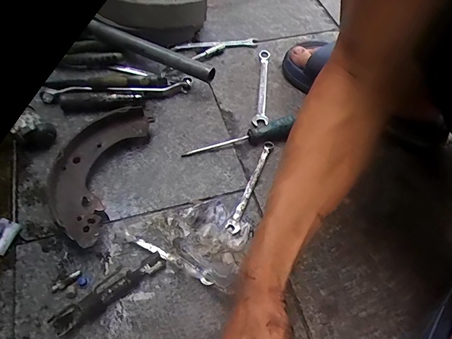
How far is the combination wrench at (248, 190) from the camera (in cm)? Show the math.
Edges: (273, 143), (230, 232)
Physical size across the line of sight ~ 13.8 cm
Size in the image = sqrt((273 - 230)**2 + (232 - 143)**2) = 99 px
Focal length ~ 360 px
Distance = focal length * physical size / size in the image = 360 * 13.8 / 99 = 50.2 cm
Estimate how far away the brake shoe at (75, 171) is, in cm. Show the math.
Edges: (138, 106), (72, 240)
Physical size across the line of sight ~ 19.9 cm
Size in the image = sqrt((138 - 72)**2 + (240 - 106)**2) = 149 px
Distance = focal length * physical size / size in the image = 360 * 19.9 / 149 = 48.1 cm
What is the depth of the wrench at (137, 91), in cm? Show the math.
Edges: (40, 97), (191, 86)
Physical size across the line of sight ~ 24.2 cm
Size in the image = sqrt((191 - 40)**2 + (97 - 86)**2) = 151 px
Distance = focal length * physical size / size in the image = 360 * 24.2 / 151 = 57.7 cm
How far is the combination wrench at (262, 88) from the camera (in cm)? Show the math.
Edges: (266, 49), (257, 126)
Physical size across the line of sight ~ 13.2 cm
Size in the image = sqrt((266 - 257)**2 + (126 - 49)**2) = 78 px
Distance = focal length * physical size / size in the image = 360 * 13.2 / 78 = 60.9 cm
